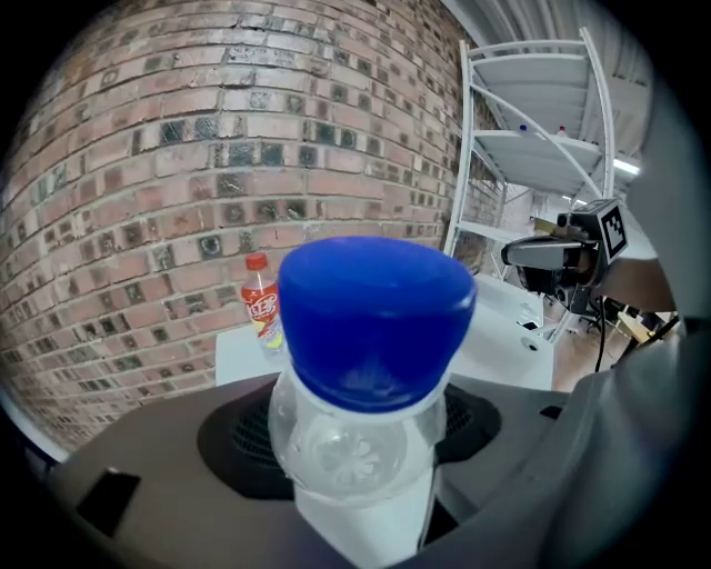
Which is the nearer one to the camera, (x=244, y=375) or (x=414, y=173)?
(x=244, y=375)

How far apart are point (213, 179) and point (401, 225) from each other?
554 mm

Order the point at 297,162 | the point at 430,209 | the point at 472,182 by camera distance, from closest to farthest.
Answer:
the point at 297,162 < the point at 430,209 < the point at 472,182

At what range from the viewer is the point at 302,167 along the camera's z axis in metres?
0.325

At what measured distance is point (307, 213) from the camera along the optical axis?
1.240 ft

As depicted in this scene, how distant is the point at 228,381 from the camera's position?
0.247 meters

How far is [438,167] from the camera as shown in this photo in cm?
56.1

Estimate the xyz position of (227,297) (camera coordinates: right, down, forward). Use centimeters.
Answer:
(-30.4, 3.6, 34.2)

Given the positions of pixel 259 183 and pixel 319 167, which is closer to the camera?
pixel 259 183

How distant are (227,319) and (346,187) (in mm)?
456

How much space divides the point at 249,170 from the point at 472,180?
1.064m

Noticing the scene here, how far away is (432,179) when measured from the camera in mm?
571

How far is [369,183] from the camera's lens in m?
0.435

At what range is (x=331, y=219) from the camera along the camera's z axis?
419 millimetres

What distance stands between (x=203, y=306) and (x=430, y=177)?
32.77 inches

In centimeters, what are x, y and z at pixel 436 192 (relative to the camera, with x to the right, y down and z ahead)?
(33.5, -37.2, 61.1)

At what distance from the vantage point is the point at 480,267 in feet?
4.524
